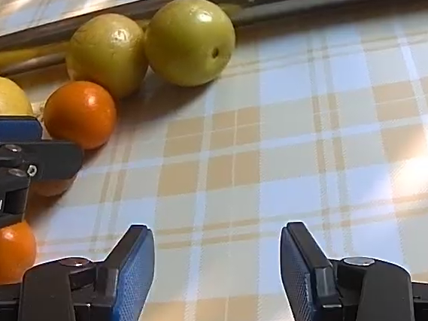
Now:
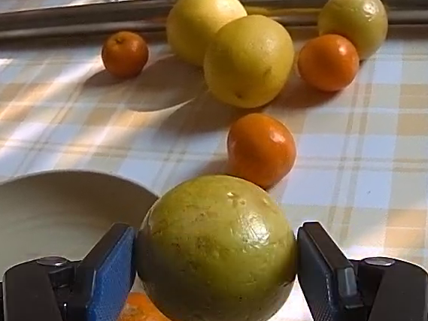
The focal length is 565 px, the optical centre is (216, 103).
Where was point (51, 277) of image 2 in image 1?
on the gripper
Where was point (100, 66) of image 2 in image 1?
out of view
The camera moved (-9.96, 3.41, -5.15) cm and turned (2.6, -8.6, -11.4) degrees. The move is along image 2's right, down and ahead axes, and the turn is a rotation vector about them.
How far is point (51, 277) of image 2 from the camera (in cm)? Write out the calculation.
Match in image 1: it moves with the camera, so can't triangulate
Depth ≈ 9.4 cm
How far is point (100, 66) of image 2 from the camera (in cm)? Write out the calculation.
Match in image 1: out of view, so can't triangulate
Depth ≈ 44.0 cm
